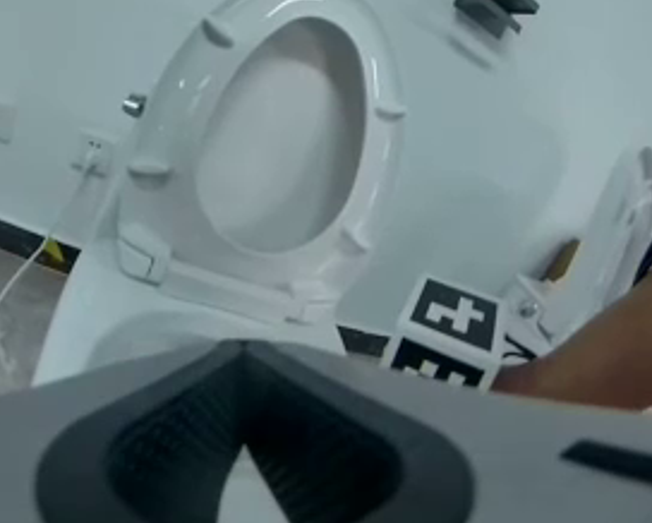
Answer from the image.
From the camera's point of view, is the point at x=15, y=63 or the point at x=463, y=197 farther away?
The point at x=463, y=197
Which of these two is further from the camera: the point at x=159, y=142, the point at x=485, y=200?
The point at x=485, y=200
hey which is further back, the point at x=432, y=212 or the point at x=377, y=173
The point at x=432, y=212
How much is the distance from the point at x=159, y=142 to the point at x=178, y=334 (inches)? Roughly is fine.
10 inches
